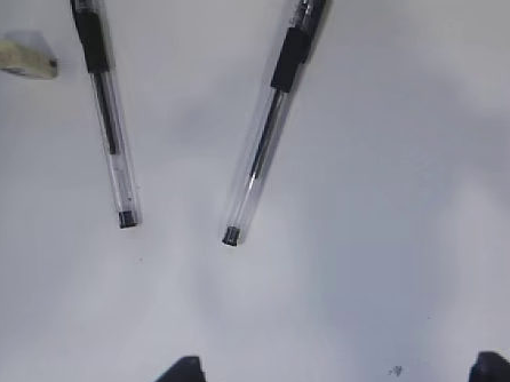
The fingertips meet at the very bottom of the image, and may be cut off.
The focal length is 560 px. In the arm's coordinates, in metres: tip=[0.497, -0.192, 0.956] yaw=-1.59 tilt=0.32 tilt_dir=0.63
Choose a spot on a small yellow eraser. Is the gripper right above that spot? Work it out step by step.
Small yellow eraser: at (7, 56)
Going straight down, the gripper lands at: (390, 246)
Error right in the image ≈ -0.186 m
Error up in the image ≈ 0.092 m
Image right, in the arm's axes = (cos(yaw), sin(yaw)) = (cos(-1.59), sin(-1.59)) = (-0.019, -1.000)
Image up, in the arm's axes = (-sin(yaw), cos(yaw)) = (1.000, -0.019)
Move = error right * image right + error up * image up = -0.186 * (-0.019, -1.000) + 0.092 * (1.000, -0.019) = (0.096, 0.184) m
New position = tip + move = (0.497, -0.192) + (0.096, 0.184) = (0.593, -0.008) m
Length of the move = sqrt(0.096^2 + 0.184^2) = 0.208 m
Lined up (within 0.02 m)? 0.208 >= 0.02, so no
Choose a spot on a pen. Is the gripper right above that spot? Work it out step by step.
Pen: at (281, 96)
Going straight down, the gripper lands at: (390, 246)
Error right in the image ≈ -0.056 m
Error up in the image ≈ 0.074 m
Image right, in the arm's axes = (cos(yaw), sin(yaw)) = (cos(-1.59), sin(-1.59)) = (-0.019, -1.000)
Image up, in the arm's axes = (-sin(yaw), cos(yaw)) = (1.000, -0.019)
Move = error right * image right + error up * image up = -0.056 * (-0.019, -1.000) + 0.074 * (1.000, -0.019) = (0.075, 0.055) m
New position = tip + move = (0.497, -0.192) + (0.075, 0.055) = (0.572, -0.137) m
Length of the move = sqrt(0.075^2 + 0.055^2) = 0.093 m
Lined up (within 0.02 m)? 0.093 >= 0.02, so no
